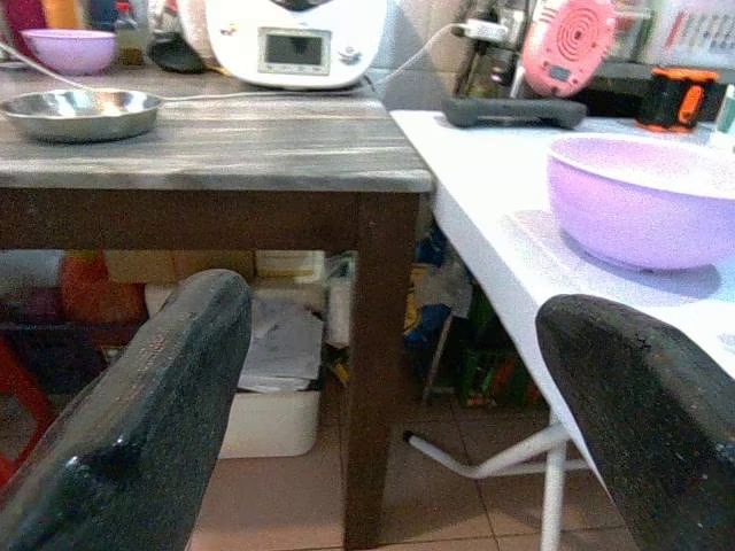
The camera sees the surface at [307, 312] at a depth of 100.0 centimetres.
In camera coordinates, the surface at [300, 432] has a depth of 97.3 centimetres.
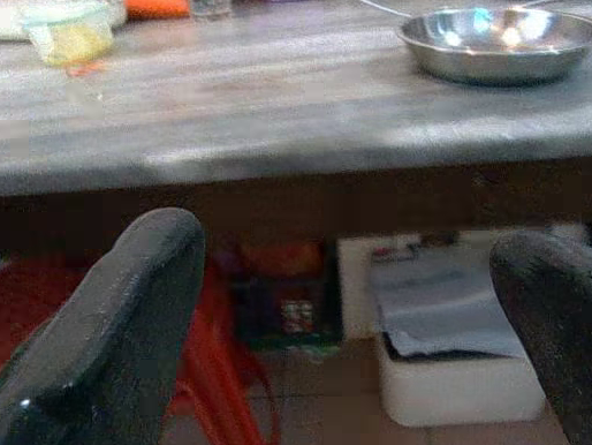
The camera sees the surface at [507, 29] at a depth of 37.8 centimetres.
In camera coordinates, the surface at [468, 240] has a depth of 87.4 centimetres.
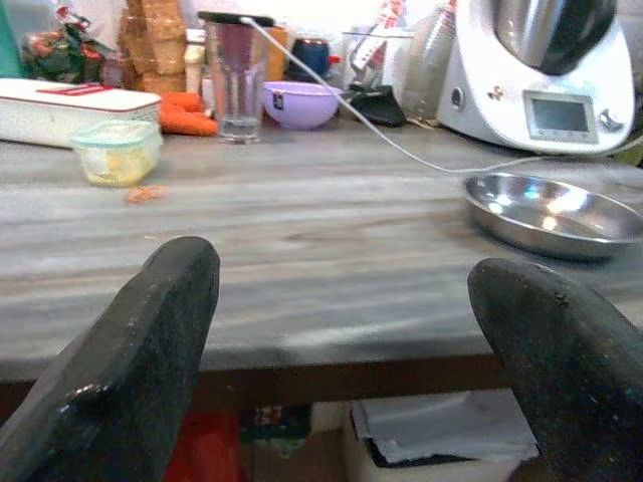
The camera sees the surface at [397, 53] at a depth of 77.4 centimetres.
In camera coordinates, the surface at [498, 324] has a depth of 9.2 centimetres.
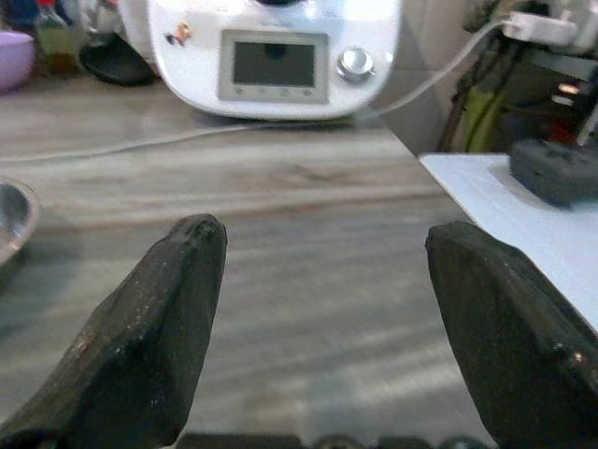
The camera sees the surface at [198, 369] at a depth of 8.0 centimetres.
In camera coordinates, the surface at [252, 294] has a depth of 20.0 centimetres.
